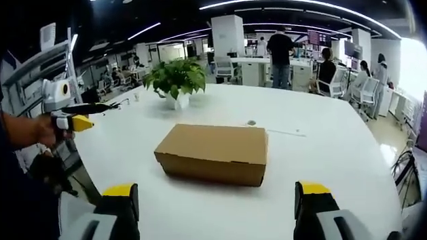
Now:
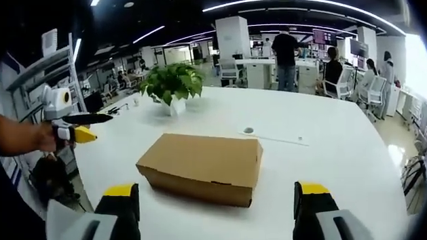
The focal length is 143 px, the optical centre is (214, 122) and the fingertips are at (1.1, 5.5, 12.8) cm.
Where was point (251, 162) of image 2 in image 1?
[262, 145]
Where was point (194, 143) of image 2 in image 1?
[208, 131]
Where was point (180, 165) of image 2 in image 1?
[199, 150]
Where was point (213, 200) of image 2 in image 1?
[227, 181]
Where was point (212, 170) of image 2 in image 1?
[229, 153]
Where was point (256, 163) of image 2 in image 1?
[266, 147]
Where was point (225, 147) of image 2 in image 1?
[236, 134]
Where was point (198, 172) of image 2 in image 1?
[216, 155]
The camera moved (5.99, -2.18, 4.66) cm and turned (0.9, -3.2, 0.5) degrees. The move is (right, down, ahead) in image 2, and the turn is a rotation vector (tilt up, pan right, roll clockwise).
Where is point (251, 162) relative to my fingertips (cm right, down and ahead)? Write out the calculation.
In image 1: (262, 145)
Lens distortion: small
Corrected for the turn = (262, 145) rotated by (-0.9, 3.2, -0.5) degrees = (271, 147)
Disparity in x = 271 - 251 = 20 px
Pixels from centre = 271 - 214 = 57 px
Depth = (focal length * move right - pixels from centre * move ahead) / disparity = (143 * 5.99 - 57 * 4.66) / 20 = (856.57 - 265.62) / 20 = 590.95 / 20 = 29.5 cm
Right of the camera ~ 8.2 cm
Down from the camera ~ 8.8 cm
Offset = (right, down, depth) - fingertips = (8.2, 8.8, 29.5) - (1.1, 5.5, 12.8) = (7.1, 3.3, 16.7) cm
Between the fingers? no
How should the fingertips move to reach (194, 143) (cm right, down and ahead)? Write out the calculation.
In image 1: (208, 131)
Lens distortion: small
Corrected for the turn = (208, 131) rotated by (-0.9, 3.2, -0.5) degrees = (216, 133)
Disparity in x = 216 - 194 = 22 px
Pixels from centre = 216 - 214 = 2 px
Depth = (focal length * move right - pixels from centre * move ahead) / disparity = (143 * 5.99 - 2 * 4.66) / 22 = (856.57 - 9.32) / 22 = 847.25 / 22 = 38.5 cm
Right of the camera = (x - centre x) * depth / focal length = (194 - 214) * 38.5 / 143 = -5.4 cm
Down from the camera = (y - centre y) * depth / focal length = (143 - 122) * 38.5 / 143 = 5.7 cm
Offset = (right, down, depth) - fingertips = (-5.4, 5.7, 38.5) - (1.1, 5.5, 12.8) = (-6.5, 0.2, 25.7) cm
Between the fingers? no
